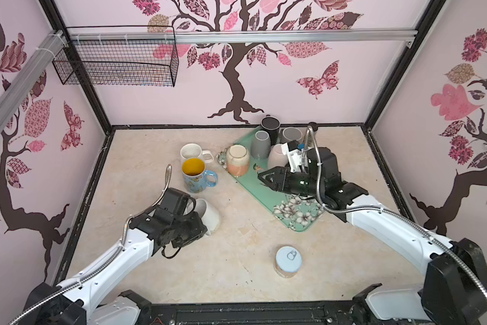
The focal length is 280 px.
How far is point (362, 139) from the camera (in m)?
1.198
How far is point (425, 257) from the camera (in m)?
0.448
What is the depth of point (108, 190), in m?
1.032
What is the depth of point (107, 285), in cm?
47.3
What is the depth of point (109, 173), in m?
1.073
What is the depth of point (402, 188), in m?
1.083
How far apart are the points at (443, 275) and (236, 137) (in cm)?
86.0
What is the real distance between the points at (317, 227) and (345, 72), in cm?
62.6
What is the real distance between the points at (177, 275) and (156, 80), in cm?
61.2
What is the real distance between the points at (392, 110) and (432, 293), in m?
0.914
